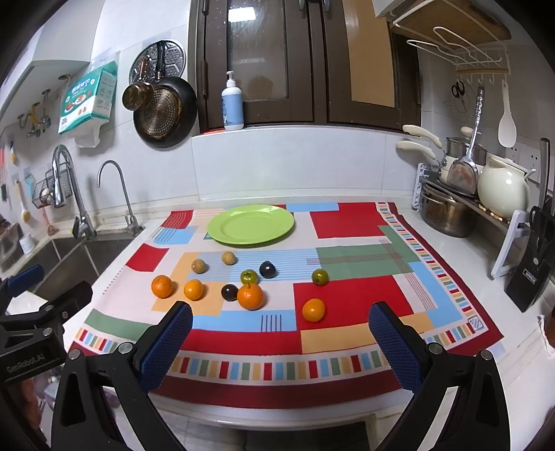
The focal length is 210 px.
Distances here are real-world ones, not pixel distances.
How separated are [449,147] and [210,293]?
70.0 cm

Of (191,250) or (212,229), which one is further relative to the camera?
(212,229)

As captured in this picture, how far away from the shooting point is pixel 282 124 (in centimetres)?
58.6

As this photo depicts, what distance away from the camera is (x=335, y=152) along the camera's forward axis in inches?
22.40

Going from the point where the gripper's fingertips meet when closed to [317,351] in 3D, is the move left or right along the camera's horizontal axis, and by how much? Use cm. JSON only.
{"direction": "right", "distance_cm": 4.5}

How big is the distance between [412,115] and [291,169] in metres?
0.485

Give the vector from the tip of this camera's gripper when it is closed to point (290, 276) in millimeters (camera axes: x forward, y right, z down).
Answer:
(242, 16, 30)

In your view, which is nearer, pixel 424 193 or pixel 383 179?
pixel 424 193

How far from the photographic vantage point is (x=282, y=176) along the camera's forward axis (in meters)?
0.607

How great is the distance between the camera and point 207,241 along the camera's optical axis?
49.3 centimetres

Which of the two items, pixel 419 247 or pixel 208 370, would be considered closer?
pixel 208 370

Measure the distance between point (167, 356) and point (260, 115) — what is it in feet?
2.158

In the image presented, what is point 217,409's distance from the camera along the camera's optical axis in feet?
0.554

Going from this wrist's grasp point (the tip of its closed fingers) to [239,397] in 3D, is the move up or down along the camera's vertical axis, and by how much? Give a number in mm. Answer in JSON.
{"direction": "down", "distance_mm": 138}

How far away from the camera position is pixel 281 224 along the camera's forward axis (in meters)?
0.526

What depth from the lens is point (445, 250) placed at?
16.06 inches

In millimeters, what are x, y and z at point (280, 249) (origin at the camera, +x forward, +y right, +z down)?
(451, -1, 23)

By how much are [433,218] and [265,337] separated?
551 millimetres

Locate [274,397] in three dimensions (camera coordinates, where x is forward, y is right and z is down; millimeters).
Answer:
(185, -7, 172)

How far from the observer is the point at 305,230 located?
517 millimetres

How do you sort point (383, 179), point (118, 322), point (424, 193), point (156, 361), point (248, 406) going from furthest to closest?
point (383, 179), point (424, 193), point (118, 322), point (248, 406), point (156, 361)

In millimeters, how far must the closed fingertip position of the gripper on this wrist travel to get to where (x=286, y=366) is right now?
148

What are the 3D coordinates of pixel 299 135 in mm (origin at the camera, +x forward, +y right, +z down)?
(546, 52, -289)

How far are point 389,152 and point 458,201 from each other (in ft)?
0.859

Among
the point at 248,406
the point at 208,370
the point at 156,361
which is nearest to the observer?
the point at 156,361

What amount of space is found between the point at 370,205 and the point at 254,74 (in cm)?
55.0

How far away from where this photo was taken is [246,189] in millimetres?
626
